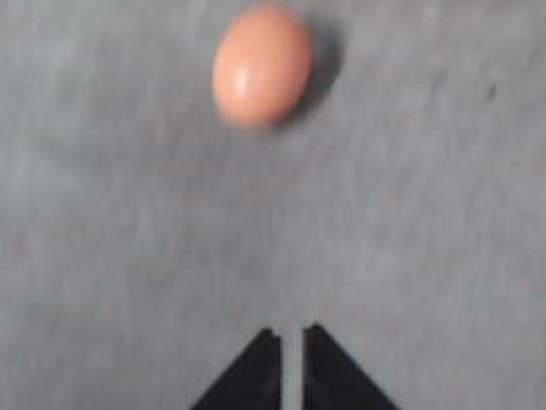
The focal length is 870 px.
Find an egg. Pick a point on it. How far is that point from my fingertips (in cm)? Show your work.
Where the fingertips would meet: pixel (294, 353), depth: about 12.3 cm
Egg: pixel (261, 68), depth: about 38.1 cm
Forward = object depth - fingertip depth = 38.1 - 12.3 = 25.8 cm
Right of the fingertips: about -1.2 cm
Down from the fingertips: about -6.2 cm
Total distance = sqrt(forward^2 + right^2 + down^2) = sqrt(25.8^2 + (-1.2)^2 + (-6.2)^2) = 26.6 cm
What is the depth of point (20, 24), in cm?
50.4
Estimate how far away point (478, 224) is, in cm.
34.7
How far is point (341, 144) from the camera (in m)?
0.39
